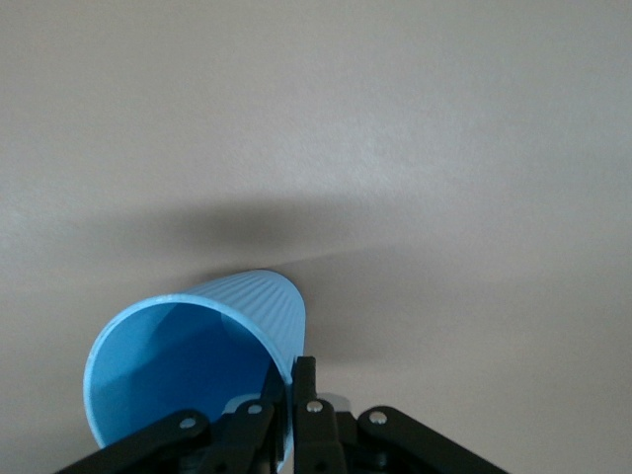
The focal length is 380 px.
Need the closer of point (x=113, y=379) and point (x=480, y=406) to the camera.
That would be point (x=113, y=379).

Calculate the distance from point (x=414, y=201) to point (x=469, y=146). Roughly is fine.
approx 50 mm

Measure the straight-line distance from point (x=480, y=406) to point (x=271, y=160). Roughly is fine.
approx 223 mm

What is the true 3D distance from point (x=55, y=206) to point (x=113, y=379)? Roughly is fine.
It comes to 147 mm.

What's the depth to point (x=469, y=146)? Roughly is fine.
Looks like 245 mm.

